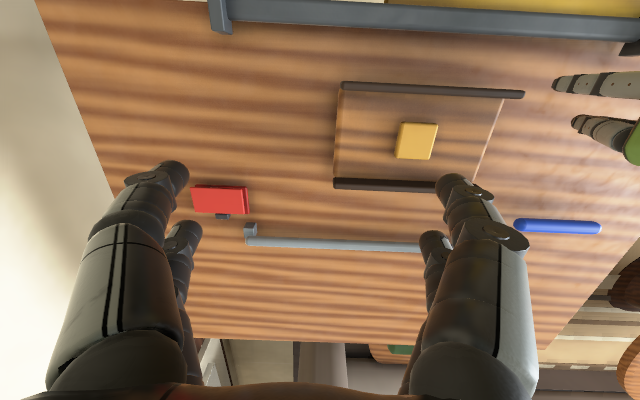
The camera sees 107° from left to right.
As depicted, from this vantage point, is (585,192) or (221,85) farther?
(585,192)

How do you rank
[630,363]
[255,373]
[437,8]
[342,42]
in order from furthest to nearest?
[255,373]
[630,363]
[342,42]
[437,8]

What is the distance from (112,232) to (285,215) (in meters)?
0.379

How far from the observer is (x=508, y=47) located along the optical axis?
31.7 cm

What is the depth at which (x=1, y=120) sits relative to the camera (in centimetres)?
49.5

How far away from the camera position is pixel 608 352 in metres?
1.949

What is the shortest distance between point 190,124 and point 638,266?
254.5 centimetres

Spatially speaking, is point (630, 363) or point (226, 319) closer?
point (226, 319)

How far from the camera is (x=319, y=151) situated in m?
0.385

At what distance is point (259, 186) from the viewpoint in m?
0.415

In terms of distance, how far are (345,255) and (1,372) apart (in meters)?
0.789

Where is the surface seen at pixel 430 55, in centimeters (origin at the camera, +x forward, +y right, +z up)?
(32.2, 15.1, 19.7)

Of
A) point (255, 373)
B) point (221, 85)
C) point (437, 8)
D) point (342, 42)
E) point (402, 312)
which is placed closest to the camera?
point (437, 8)

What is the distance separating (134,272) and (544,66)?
49.0 cm

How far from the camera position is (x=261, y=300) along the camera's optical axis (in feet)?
1.808

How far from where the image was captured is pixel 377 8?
0.272 meters

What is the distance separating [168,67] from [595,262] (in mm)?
861

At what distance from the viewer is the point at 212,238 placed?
0.468 metres

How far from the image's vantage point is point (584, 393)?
1876 mm

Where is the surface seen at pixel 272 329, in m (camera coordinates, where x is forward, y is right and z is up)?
(0.601, -0.121, -0.330)

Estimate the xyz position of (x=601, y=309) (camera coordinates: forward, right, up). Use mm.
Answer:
(1695, 2021, -786)

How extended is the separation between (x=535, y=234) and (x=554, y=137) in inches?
7.61

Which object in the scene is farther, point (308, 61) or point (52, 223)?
point (52, 223)
